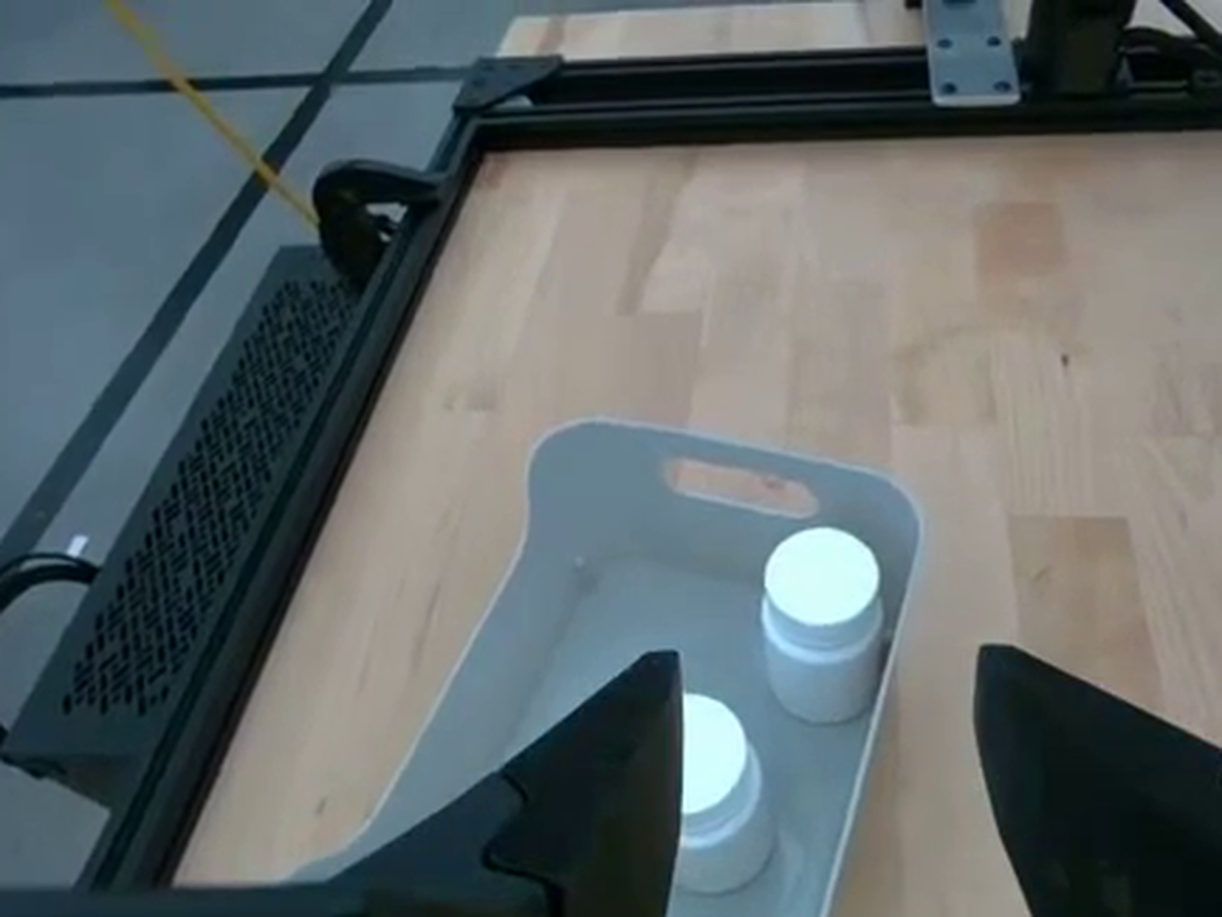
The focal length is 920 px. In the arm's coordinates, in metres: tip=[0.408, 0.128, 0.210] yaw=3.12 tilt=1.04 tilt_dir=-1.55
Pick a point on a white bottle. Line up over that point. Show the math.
White bottle: at (822, 577)
Going straight down, the gripper lands: below the picture
Offset right in the picture ≈ 0.005 m
Offset up in the picture ≈ 0.111 m
Picture right, in the arm's axes = (cos(yaw), sin(yaw)) = (cos(3.12), sin(3.12)) = (-1.000, 0.022)
Picture up, in the arm's axes = (-sin(yaw), cos(yaw)) = (-0.022, -1.000)
Move = offset right × picture right + offset up × picture up = 0.005 × (-1.000, 0.022) + 0.111 × (-0.022, -1.000) = (-0.007, -0.111) m
Target = tip + move = (0.408, 0.128) + (-0.007, -0.111) = (0.401, 0.017) m
Distance to move = √((-0.007)² + (-0.111)²) = 0.111 m
Lined up before moving (within 0.02 m)? 0.111 ≥ 0.02, so no
